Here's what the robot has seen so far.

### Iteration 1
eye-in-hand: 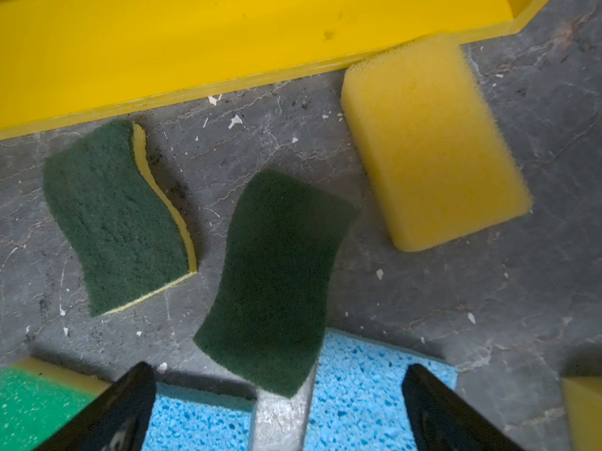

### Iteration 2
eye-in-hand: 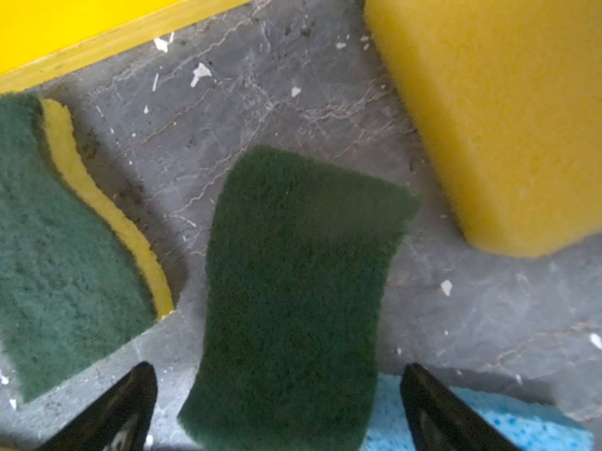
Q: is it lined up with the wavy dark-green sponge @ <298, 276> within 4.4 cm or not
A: Yes.
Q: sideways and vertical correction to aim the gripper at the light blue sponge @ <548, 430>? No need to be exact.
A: Right 10 cm / down 1 cm.

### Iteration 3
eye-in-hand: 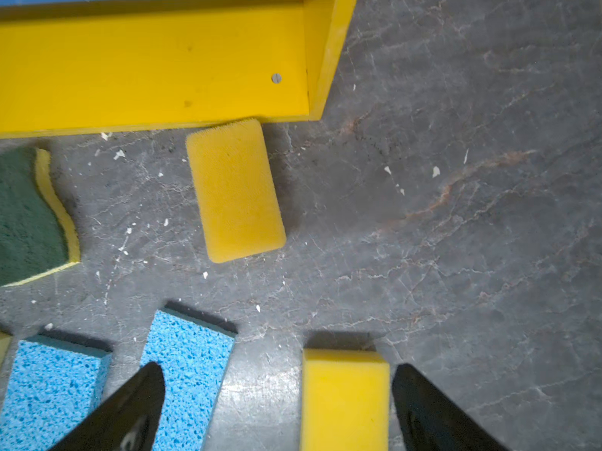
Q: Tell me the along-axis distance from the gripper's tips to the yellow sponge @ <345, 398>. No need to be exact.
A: 7 cm.
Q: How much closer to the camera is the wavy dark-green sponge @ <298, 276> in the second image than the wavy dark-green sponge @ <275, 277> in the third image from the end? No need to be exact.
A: 6 cm.
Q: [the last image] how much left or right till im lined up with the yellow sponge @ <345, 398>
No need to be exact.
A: Right 5 cm.
